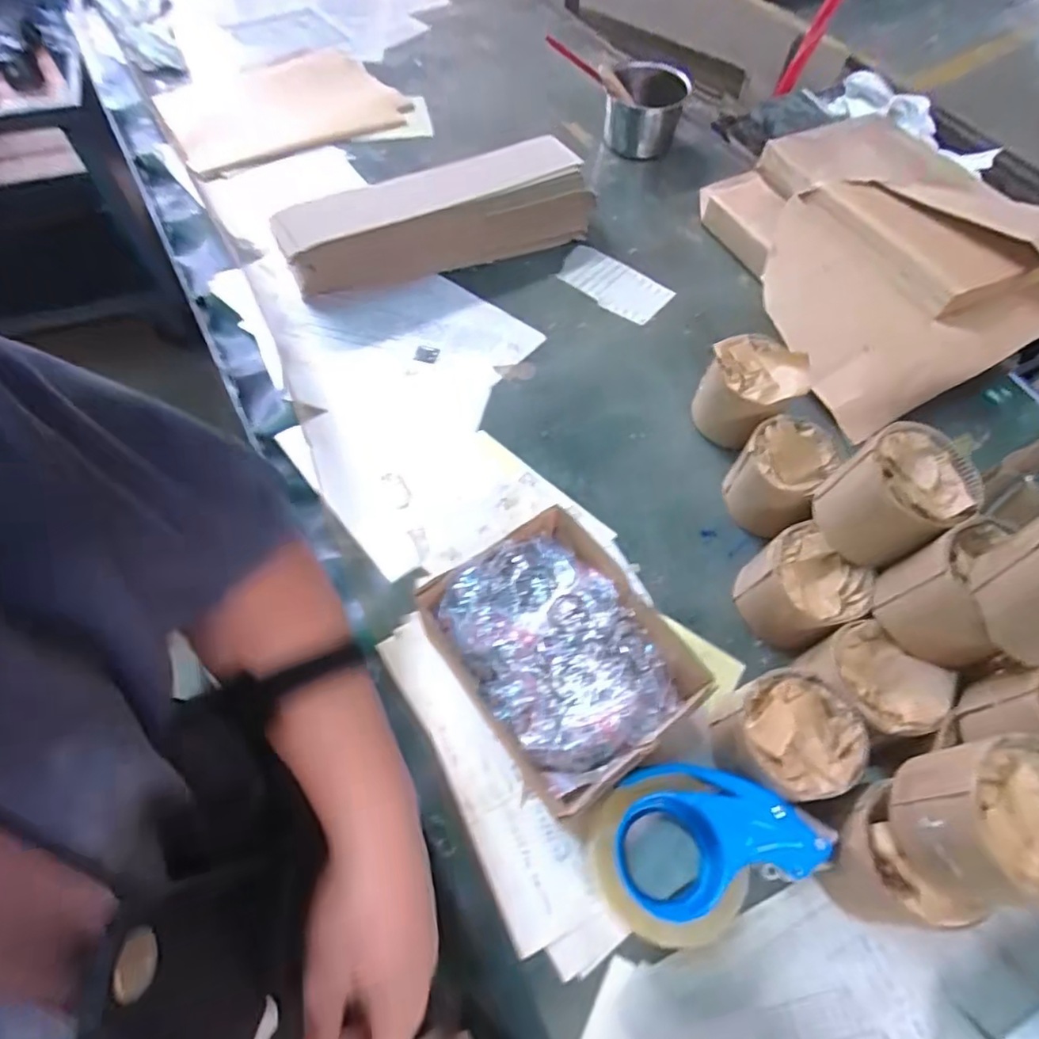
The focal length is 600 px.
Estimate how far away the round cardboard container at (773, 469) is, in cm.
59.5
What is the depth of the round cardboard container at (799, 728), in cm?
47.2
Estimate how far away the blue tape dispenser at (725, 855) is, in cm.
44.4
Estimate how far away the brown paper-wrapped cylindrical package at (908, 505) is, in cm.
50.1
